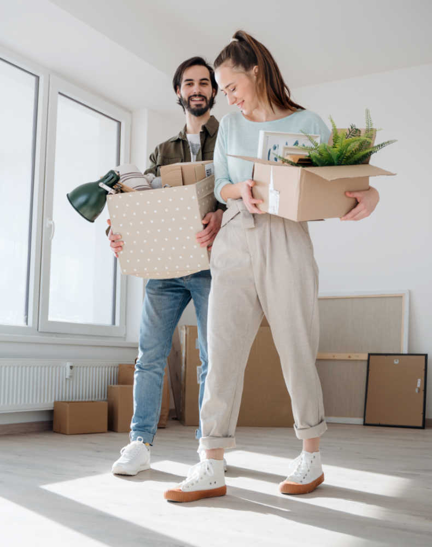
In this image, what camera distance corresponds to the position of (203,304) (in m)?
1.83

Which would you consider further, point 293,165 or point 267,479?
point 267,479

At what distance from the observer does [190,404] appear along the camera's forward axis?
336cm

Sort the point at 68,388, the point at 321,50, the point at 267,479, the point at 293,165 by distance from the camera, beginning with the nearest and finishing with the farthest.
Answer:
1. the point at 293,165
2. the point at 267,479
3. the point at 68,388
4. the point at 321,50

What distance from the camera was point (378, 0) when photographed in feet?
10.9

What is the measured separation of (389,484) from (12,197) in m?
2.65

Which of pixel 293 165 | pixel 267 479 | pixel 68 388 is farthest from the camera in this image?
pixel 68 388

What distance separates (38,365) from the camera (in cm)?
307

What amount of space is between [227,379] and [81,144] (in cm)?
284

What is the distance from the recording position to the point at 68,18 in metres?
3.05

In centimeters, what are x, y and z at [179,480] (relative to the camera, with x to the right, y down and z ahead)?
(-11, 63, 168)

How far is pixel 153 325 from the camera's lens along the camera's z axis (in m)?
1.86

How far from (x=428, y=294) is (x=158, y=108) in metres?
2.38

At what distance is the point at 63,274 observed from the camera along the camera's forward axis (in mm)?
3607

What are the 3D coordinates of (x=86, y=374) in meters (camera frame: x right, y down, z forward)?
(-0.79, 0.62, 3.37)

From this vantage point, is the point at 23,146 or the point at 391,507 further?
the point at 23,146

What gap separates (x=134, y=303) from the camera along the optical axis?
3.99 metres

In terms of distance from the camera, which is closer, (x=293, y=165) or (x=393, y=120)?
(x=293, y=165)

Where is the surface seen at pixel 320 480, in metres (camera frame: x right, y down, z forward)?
(0.29, 0.59, 1.56)

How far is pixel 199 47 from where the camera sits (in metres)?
3.88

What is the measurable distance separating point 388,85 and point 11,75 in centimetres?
268

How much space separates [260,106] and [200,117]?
45 centimetres

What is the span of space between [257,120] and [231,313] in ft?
1.83
